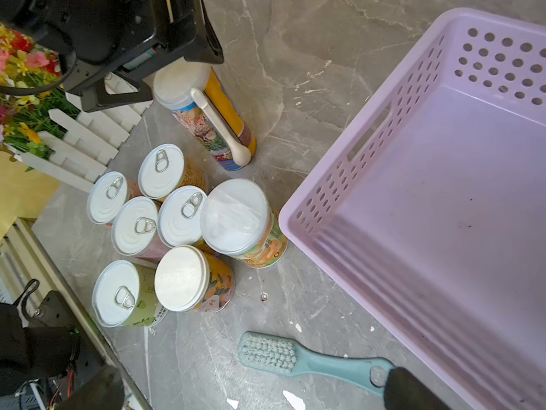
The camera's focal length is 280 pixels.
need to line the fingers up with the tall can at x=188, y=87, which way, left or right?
left
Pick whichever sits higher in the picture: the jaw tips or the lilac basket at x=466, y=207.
the lilac basket at x=466, y=207
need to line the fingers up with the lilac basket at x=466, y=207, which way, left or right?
right
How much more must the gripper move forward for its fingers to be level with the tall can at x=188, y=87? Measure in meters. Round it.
0.24
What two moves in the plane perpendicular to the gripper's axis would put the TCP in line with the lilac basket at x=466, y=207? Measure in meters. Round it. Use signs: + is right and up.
[0.22, -0.03]
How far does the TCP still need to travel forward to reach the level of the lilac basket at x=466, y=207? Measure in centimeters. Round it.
20
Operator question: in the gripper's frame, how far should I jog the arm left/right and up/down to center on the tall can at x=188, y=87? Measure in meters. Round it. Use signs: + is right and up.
[-0.06, 0.07]
